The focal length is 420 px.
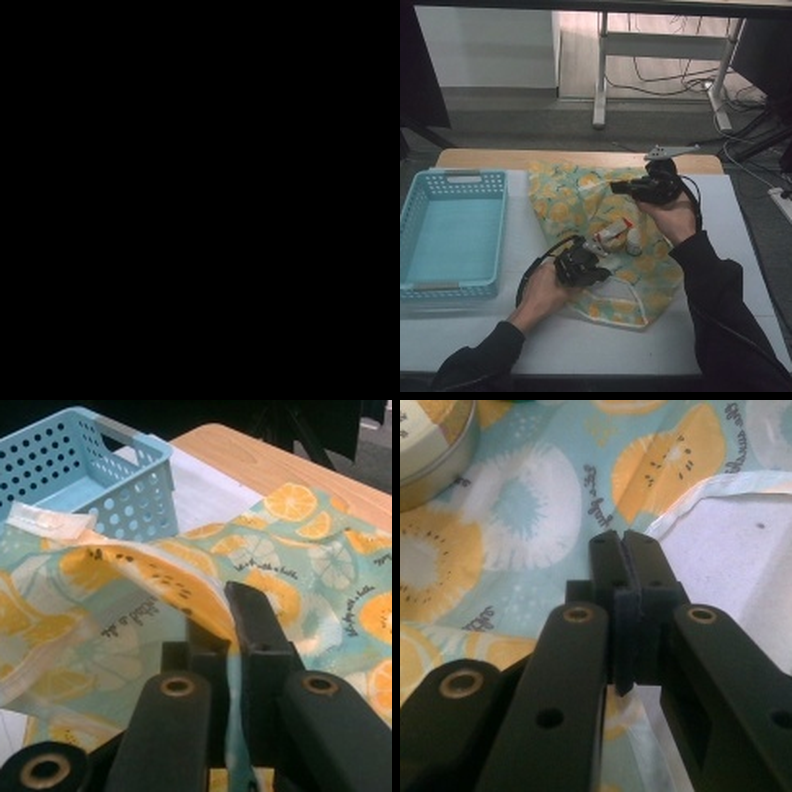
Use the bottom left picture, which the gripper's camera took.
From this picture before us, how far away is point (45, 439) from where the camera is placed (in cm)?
46.7

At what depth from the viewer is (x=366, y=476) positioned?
1.486 m

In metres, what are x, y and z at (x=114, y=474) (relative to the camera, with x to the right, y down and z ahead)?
(-0.090, -0.135, 0.463)

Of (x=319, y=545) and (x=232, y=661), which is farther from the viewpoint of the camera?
(x=319, y=545)

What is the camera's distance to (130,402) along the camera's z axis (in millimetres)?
1190

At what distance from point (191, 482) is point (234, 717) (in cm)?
41.1

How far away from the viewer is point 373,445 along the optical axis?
5.267 ft

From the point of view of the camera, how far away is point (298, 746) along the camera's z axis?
65 millimetres

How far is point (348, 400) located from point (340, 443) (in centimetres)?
13.7

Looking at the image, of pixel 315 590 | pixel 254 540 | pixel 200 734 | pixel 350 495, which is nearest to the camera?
pixel 200 734

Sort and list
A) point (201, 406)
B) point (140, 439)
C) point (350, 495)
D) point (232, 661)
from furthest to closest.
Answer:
1. point (201, 406)
2. point (350, 495)
3. point (140, 439)
4. point (232, 661)

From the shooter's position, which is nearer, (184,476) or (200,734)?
(200,734)

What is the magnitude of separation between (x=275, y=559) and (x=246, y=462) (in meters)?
0.225

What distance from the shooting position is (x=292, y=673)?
0.252 ft

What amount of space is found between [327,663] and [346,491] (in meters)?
0.229

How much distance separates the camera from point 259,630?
0.086 meters

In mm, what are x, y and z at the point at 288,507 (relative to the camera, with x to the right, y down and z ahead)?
(82, -79, 375)

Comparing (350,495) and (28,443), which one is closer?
(350,495)

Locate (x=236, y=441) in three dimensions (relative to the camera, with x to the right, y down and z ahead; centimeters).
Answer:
(5.3, -20.4, 55.5)

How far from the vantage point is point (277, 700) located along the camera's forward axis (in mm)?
77

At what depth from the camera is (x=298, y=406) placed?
1345mm

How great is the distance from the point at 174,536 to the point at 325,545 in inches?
5.31
